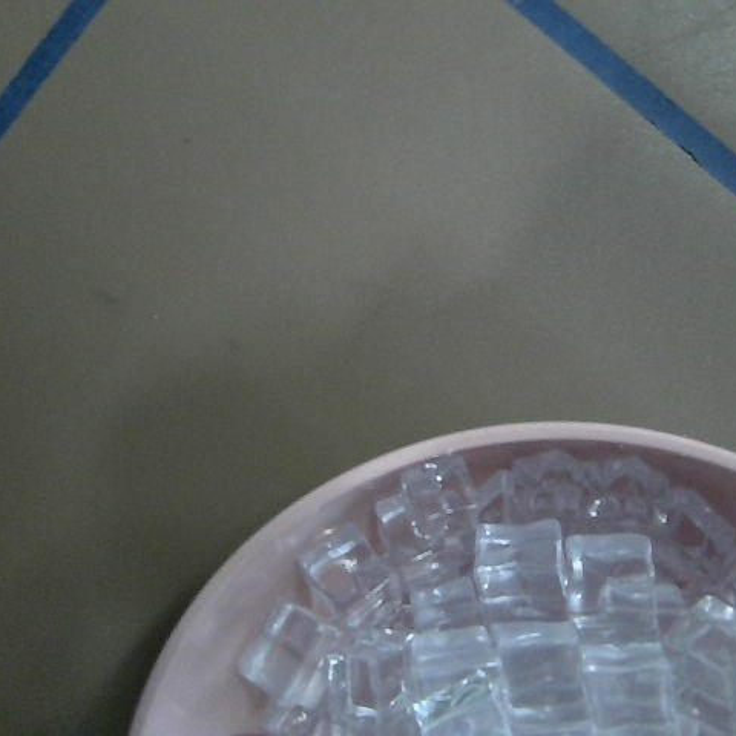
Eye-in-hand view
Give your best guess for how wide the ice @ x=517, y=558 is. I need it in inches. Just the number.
0.9

